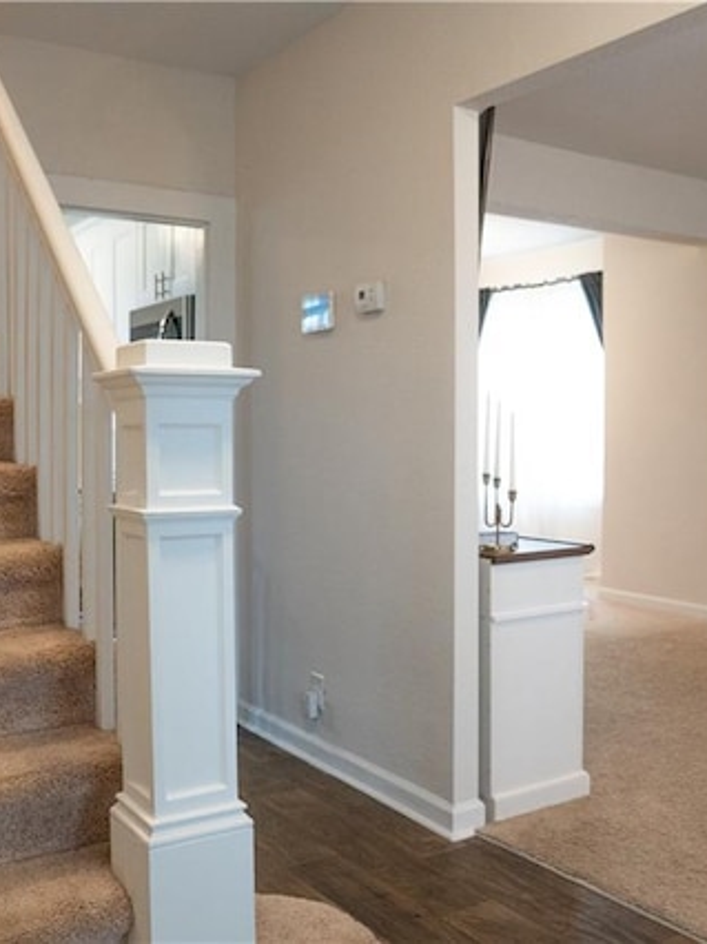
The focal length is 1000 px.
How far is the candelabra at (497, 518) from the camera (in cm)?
320.1
